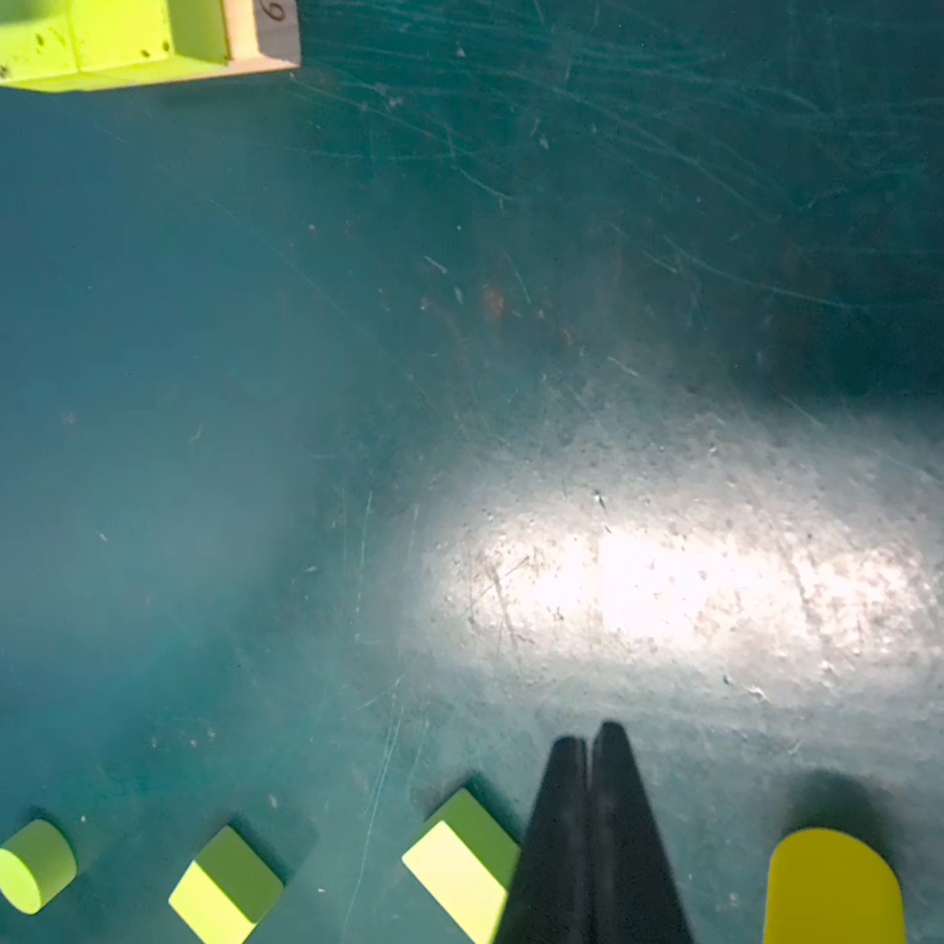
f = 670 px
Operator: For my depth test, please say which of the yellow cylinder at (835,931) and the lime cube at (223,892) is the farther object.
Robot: lime cube
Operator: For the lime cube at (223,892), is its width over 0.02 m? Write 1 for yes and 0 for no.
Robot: 1
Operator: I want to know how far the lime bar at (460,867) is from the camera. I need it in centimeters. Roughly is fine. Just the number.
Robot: 19
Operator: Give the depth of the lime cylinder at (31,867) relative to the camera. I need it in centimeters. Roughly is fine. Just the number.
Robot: 28
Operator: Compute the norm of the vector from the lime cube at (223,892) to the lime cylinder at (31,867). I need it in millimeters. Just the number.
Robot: 118
